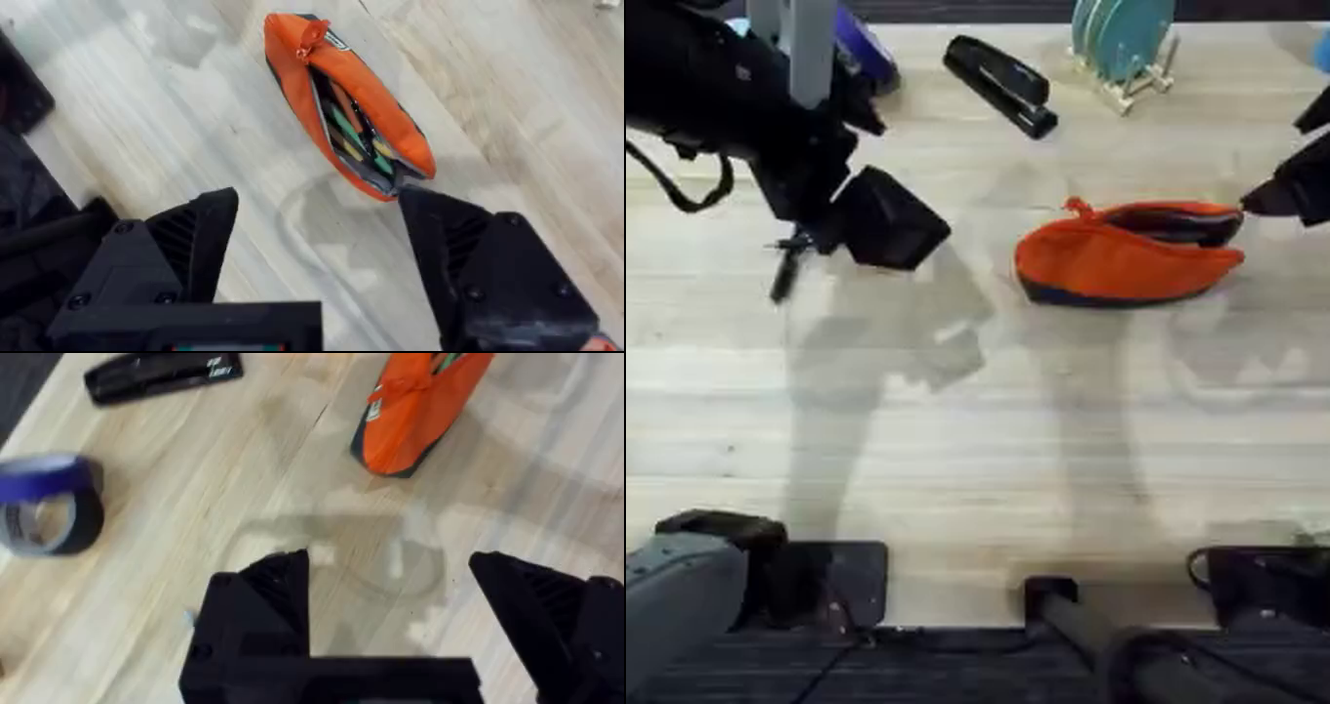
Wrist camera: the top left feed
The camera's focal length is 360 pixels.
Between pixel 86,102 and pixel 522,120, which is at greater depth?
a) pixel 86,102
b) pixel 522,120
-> a
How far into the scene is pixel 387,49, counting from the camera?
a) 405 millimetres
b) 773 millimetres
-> a
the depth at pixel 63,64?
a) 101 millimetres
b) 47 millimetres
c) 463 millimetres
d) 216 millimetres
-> c
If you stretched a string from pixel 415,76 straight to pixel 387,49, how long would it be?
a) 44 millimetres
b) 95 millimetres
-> a
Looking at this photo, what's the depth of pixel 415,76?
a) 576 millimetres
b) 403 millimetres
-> b
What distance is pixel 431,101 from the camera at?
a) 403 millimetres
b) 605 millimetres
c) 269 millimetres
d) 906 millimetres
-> a
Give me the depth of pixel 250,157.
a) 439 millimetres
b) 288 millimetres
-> a
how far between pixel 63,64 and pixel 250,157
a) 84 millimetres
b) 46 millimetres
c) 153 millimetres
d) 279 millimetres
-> d
